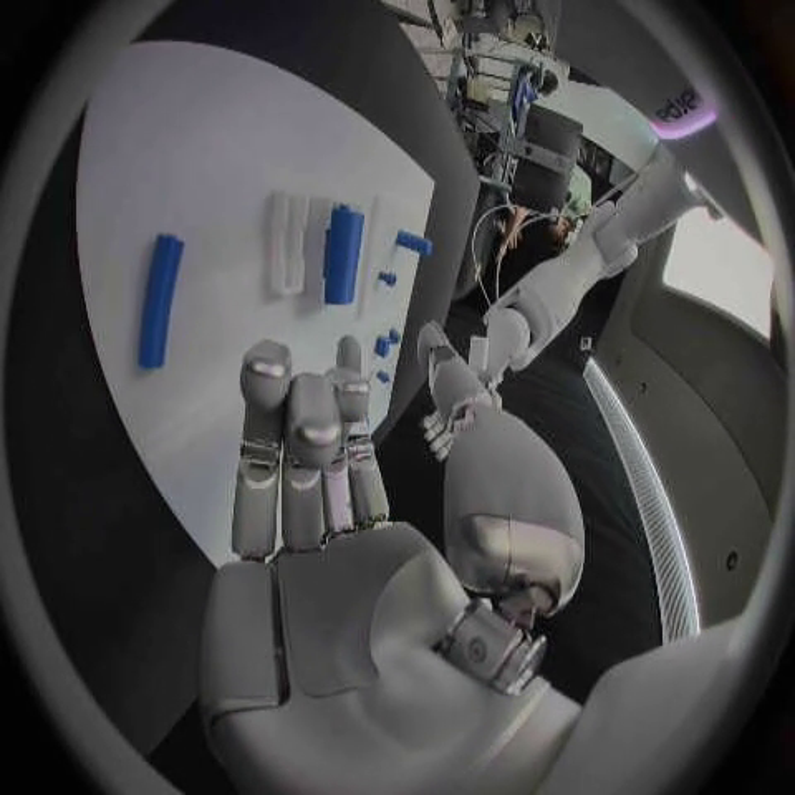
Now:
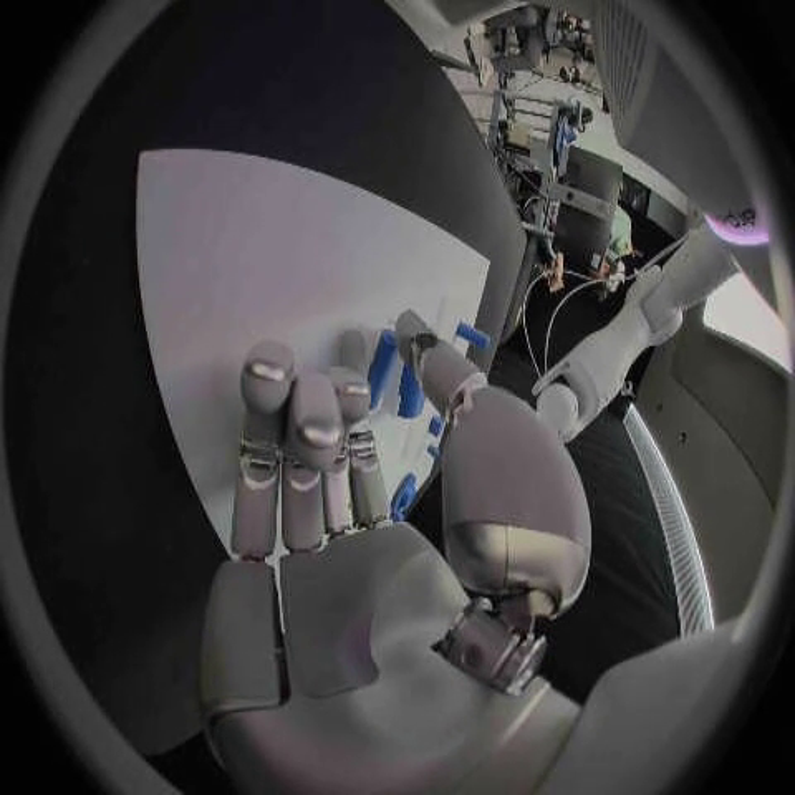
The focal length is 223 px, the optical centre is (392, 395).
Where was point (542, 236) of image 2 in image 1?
[499, 188]
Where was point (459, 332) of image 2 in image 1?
[400, 240]
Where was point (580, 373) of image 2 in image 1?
[532, 300]
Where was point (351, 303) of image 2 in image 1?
[273, 170]
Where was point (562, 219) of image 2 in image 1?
[520, 173]
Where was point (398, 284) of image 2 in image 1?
[325, 164]
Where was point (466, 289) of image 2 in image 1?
[408, 201]
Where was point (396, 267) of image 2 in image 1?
[323, 147]
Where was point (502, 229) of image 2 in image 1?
[450, 157]
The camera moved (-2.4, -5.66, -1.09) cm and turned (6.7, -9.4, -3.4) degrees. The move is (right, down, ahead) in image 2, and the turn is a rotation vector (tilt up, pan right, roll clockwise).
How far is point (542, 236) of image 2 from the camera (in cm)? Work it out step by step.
In image 1: (499, 188)
Lens distortion: too large to triangulate
Depth ≈ 86.3 cm
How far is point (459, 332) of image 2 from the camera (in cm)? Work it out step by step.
In image 1: (400, 240)
Lens distortion: too large to triangulate
Depth ≈ 27.6 cm
